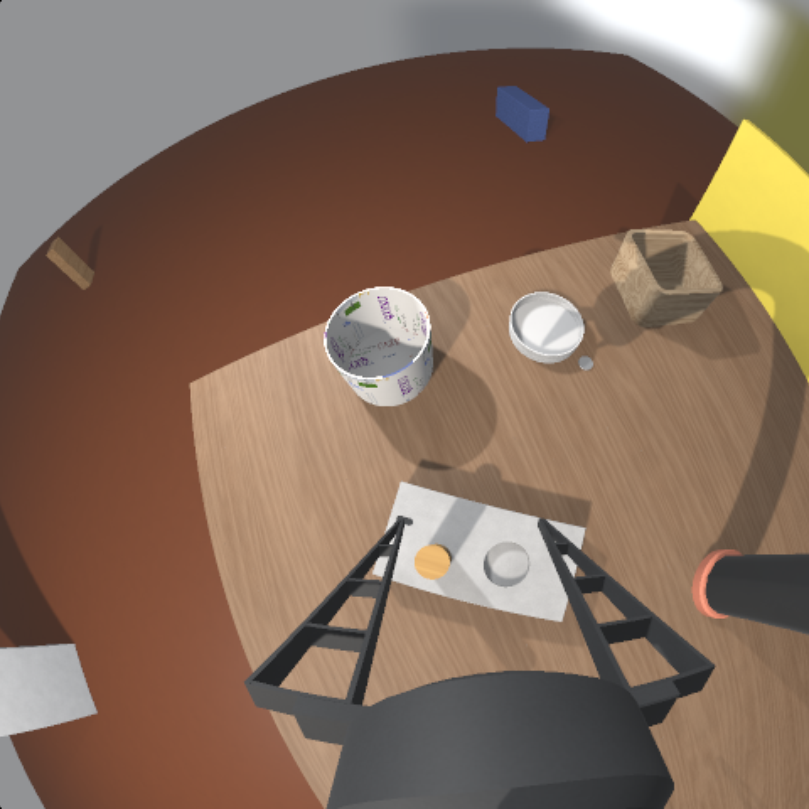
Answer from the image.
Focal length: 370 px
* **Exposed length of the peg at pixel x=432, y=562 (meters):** 0.066 meters
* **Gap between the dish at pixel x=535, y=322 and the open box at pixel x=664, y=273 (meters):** 0.090 meters
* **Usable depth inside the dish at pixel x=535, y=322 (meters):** 0.016 meters
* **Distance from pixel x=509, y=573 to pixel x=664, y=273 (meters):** 0.504 meters
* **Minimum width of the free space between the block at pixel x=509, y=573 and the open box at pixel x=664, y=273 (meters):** 0.300 meters
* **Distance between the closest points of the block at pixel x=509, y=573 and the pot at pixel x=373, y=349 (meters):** 0.097 meters
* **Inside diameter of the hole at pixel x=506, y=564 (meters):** 0.047 meters
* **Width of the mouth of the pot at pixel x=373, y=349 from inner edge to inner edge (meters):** 0.113 meters
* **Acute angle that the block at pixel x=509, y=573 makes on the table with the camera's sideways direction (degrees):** 18°
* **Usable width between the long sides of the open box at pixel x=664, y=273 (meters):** 0.103 meters
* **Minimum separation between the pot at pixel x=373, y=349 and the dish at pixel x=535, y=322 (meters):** 0.103 meters
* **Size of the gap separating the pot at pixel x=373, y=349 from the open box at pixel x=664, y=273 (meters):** 0.289 meters
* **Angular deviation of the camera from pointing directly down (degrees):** 22°
